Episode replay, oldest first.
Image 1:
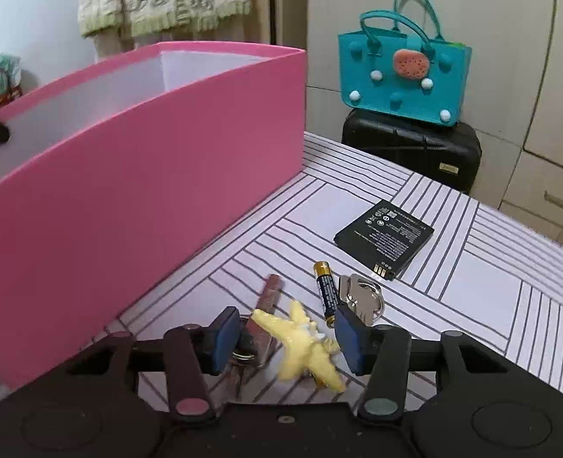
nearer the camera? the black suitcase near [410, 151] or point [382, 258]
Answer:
point [382, 258]
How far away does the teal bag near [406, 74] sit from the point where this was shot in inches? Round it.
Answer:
25
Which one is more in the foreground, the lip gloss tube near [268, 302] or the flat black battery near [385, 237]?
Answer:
lip gloss tube
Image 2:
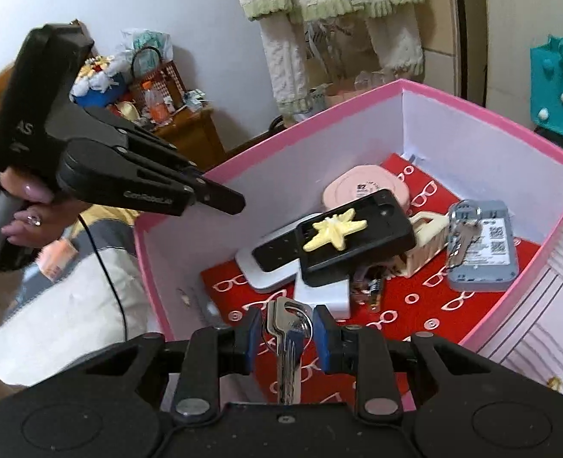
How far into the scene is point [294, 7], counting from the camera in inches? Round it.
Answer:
30
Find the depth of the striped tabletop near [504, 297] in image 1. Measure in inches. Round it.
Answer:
7
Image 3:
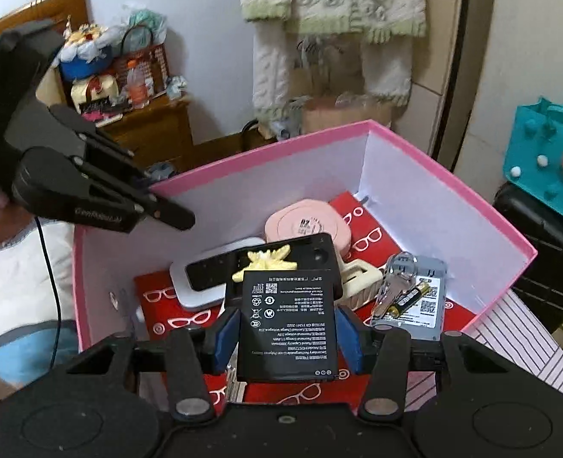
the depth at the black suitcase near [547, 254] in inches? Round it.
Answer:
22
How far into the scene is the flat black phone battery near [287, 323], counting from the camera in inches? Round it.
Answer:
5
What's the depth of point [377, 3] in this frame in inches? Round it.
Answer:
31
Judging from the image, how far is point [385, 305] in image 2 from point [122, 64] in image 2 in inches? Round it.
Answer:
50
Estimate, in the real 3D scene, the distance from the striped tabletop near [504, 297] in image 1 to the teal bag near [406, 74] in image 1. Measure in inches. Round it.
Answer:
25
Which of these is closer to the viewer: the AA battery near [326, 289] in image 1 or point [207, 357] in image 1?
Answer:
point [207, 357] in image 1
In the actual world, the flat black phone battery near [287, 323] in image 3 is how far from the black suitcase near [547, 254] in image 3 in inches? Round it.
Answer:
30
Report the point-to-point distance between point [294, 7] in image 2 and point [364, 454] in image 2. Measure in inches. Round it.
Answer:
39
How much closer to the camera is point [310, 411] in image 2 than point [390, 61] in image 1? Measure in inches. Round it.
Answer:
24
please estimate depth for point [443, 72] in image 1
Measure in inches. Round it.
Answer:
24
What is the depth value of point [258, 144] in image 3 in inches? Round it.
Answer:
71
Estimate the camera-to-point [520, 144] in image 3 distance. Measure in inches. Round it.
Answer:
23
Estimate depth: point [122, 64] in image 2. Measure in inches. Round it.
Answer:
40
